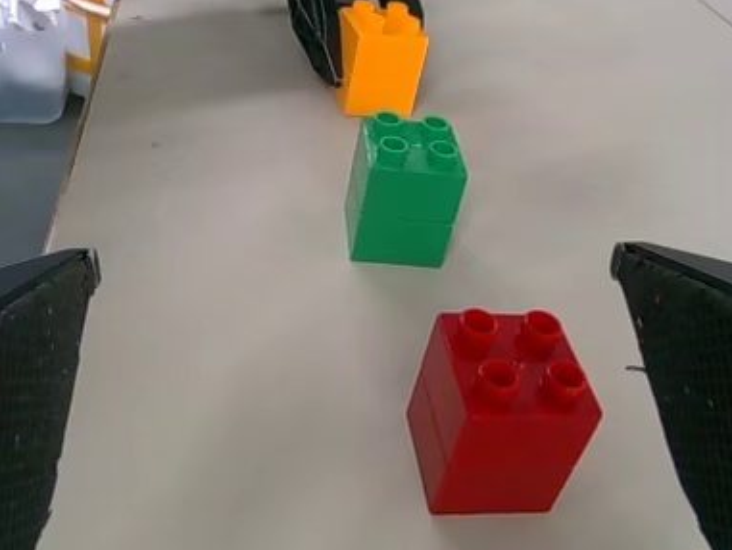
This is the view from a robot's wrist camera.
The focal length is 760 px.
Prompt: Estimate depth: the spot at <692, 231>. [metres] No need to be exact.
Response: 0.31

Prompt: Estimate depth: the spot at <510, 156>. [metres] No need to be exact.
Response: 0.33

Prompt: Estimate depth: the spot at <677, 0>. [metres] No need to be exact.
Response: 0.53

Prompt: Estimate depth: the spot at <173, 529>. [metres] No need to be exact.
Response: 0.17

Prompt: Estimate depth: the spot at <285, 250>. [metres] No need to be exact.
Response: 0.25

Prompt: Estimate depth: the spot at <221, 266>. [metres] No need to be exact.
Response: 0.24

